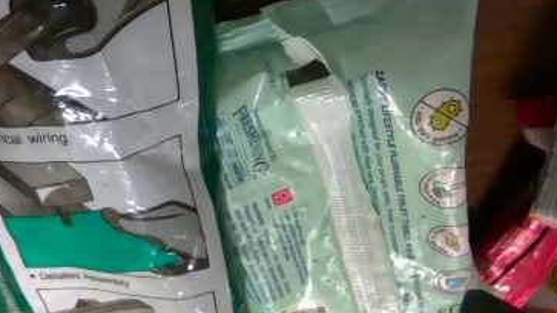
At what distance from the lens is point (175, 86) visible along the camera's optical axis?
10.0 centimetres

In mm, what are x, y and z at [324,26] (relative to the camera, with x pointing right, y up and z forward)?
(10, 29, 113)

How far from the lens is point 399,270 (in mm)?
149

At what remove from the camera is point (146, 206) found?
0.11m

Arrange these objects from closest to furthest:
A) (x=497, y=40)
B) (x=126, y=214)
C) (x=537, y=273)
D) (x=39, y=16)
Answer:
(x=39, y=16), (x=126, y=214), (x=497, y=40), (x=537, y=273)

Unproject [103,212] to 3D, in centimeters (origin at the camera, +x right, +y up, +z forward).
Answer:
(-4.1, -1.3, 11.1)

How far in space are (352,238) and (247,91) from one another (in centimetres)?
5.4

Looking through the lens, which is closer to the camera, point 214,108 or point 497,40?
point 214,108

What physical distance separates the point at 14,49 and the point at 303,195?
7.9cm

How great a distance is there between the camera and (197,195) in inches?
4.62

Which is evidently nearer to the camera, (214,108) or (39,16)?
(39,16)

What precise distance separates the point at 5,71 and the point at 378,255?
10.8 cm

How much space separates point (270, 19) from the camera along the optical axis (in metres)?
0.11

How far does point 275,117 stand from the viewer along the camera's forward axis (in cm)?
12.0

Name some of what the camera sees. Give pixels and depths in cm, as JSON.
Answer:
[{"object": "pale green packet", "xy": [352, 195], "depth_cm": 13.4}]

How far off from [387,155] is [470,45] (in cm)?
2.9

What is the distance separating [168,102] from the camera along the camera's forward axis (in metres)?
0.10

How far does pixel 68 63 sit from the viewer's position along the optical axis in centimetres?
9.0
